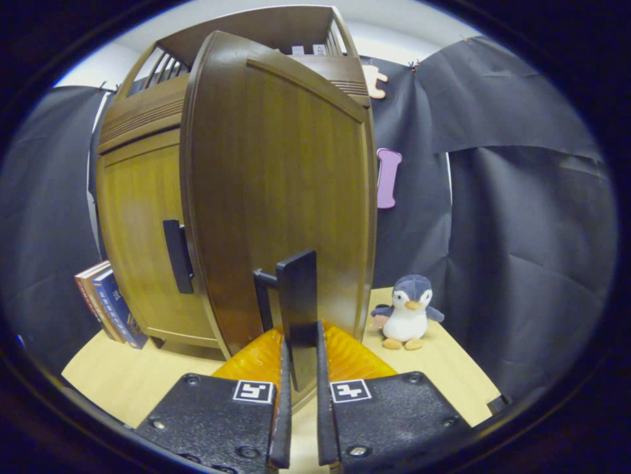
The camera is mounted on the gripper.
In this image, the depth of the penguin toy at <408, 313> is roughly 446 mm.
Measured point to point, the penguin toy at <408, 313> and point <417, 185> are 718 mm apart.
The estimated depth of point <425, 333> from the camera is 497 mm.
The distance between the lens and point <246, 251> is 148 mm.
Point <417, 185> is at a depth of 900 mm.
